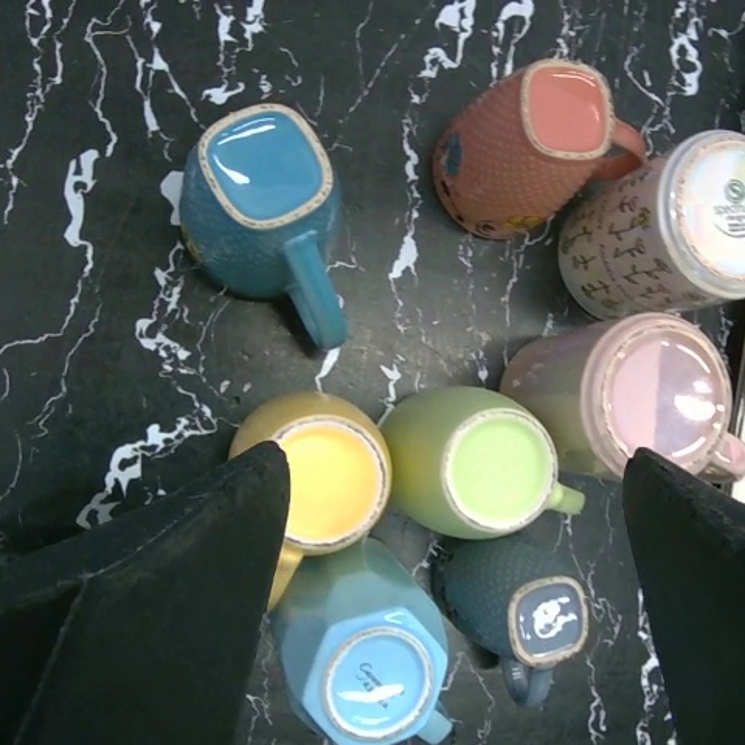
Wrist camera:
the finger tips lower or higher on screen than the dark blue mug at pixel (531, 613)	higher
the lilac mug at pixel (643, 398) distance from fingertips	0.187 m
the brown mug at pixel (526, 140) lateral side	right
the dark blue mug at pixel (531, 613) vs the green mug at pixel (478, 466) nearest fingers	the green mug
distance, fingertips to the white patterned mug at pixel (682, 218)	0.226 m
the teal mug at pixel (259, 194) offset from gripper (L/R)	left by 0.082 m
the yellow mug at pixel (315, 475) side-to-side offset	left by 0.060 m
